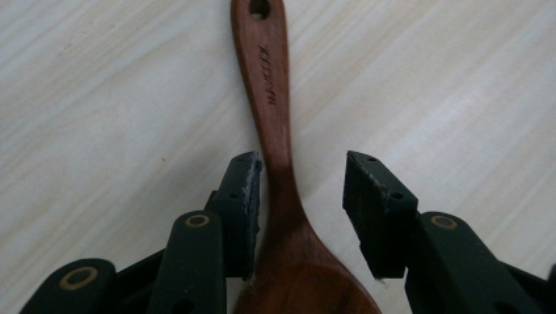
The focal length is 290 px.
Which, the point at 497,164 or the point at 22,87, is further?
the point at 497,164

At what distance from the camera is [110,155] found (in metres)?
0.126

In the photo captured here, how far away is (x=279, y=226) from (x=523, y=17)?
0.165 meters

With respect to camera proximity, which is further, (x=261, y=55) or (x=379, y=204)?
(x=261, y=55)

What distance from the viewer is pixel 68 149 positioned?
12.4 cm

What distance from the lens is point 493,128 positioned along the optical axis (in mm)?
145

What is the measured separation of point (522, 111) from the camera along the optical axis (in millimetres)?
147

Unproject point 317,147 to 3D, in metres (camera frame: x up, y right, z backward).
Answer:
(0.005, 0.019, -0.136)

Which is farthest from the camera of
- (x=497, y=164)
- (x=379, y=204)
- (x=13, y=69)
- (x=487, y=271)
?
(x=497, y=164)

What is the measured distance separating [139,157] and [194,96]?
3.7 centimetres

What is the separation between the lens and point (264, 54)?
0.128 m

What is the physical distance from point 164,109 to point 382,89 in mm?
104

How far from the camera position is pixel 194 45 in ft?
0.427

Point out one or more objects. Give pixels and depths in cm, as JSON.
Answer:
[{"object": "spoon", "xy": [276, 98], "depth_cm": 12.9}]

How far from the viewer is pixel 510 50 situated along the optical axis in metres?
0.146

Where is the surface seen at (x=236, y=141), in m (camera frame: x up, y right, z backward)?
(0.007, -0.019, -0.132)

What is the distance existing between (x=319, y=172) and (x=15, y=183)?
0.134 metres

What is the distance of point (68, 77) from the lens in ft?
0.408
